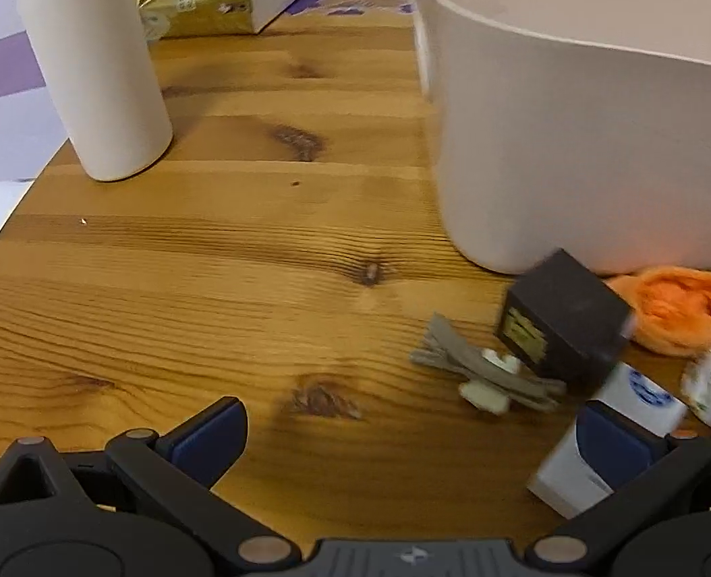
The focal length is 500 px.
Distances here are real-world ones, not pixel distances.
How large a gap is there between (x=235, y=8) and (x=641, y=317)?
0.390 meters

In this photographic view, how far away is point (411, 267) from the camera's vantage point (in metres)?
0.222

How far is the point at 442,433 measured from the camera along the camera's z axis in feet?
0.569

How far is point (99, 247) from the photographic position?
0.249 meters

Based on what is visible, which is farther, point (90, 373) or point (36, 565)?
point (90, 373)

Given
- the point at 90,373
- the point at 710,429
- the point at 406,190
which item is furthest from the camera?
the point at 406,190

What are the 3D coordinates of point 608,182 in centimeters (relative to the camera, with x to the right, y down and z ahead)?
(8.5, -3.6, 15.3)

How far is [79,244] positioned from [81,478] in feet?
0.663

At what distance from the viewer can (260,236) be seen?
241 mm

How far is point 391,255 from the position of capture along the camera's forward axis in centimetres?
22.7

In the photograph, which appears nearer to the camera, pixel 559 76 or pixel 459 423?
pixel 559 76

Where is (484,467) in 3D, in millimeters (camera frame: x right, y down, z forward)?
(44, 63, 164)

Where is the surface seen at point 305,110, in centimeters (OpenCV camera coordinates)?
(-3.4, -11.3, 30.7)

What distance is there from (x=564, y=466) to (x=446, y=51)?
0.138 m

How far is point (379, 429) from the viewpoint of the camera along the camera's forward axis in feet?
0.581

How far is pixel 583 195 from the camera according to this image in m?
0.160

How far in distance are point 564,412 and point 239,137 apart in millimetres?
238

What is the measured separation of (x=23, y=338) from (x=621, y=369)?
0.896 ft

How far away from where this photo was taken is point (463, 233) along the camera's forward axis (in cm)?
20.1

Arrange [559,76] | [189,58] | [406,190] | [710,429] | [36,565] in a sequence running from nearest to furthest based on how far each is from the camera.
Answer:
1. [36,565]
2. [559,76]
3. [710,429]
4. [406,190]
5. [189,58]

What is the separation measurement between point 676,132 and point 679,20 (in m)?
0.231

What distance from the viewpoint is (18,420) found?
187 millimetres

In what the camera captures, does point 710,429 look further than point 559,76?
Yes
